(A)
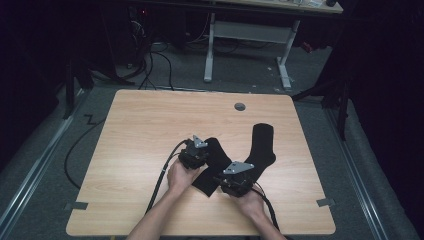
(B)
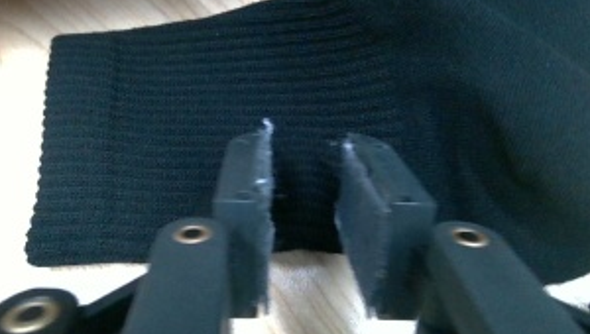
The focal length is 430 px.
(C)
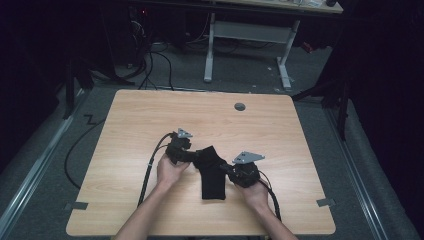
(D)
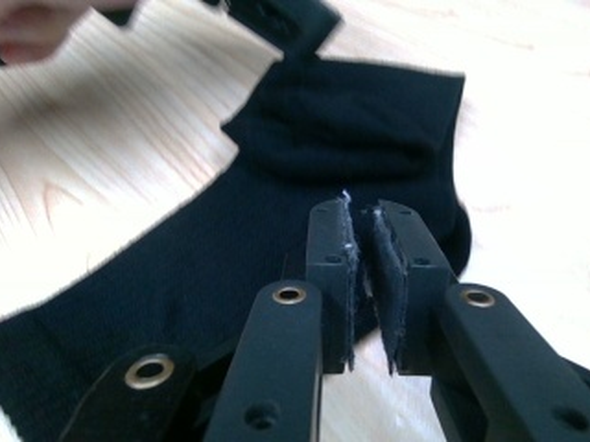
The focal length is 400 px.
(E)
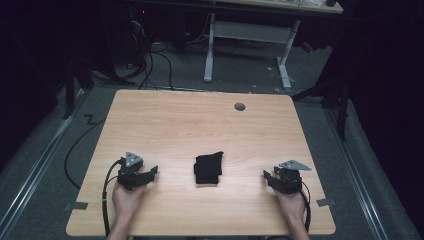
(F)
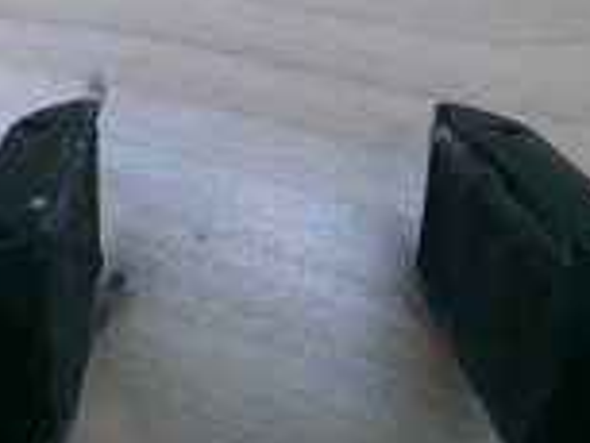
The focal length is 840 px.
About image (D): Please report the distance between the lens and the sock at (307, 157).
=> 16.1 centimeters
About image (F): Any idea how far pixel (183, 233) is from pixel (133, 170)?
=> 1.2 centimeters
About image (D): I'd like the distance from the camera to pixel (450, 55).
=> 20.2 centimeters
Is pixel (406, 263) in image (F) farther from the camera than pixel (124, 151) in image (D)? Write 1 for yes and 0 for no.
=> 0
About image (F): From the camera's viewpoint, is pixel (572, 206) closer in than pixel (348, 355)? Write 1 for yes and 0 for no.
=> 1
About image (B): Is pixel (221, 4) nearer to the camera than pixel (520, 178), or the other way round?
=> Pixel (520, 178)
